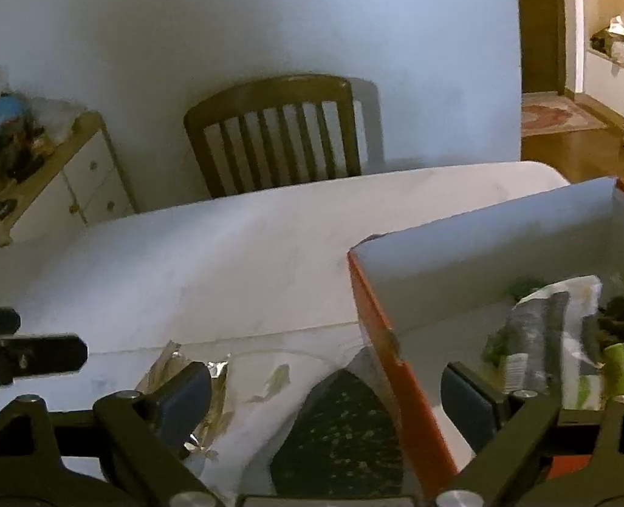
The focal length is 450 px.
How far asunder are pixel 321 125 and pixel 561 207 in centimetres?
91.1

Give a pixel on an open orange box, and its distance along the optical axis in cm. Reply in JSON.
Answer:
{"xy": [392, 342], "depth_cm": 28.2}

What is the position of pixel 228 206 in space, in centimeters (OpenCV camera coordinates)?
(-12.6, -7.1, 67.7)

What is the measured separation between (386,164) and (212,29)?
26.64 inches

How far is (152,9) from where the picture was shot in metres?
1.084

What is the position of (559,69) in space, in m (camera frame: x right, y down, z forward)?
(1.733, -1.310, 2.669)

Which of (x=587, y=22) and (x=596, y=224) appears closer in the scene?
(x=596, y=224)

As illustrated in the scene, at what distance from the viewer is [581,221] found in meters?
0.388

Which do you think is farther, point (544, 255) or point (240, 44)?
point (240, 44)

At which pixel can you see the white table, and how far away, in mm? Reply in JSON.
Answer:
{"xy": [209, 244], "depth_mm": 605}

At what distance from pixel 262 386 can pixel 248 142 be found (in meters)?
0.952

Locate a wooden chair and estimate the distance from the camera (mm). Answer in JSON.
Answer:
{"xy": [283, 136], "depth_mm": 1246}

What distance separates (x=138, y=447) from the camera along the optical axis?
70 millimetres

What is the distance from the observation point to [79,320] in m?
0.529

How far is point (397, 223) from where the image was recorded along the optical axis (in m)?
0.561

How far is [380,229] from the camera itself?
0.558 meters

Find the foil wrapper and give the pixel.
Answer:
(220, 402)

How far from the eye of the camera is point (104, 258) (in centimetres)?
63.8

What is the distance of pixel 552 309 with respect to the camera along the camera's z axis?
11.55 inches

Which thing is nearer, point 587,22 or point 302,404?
point 302,404

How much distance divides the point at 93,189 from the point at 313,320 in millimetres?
973
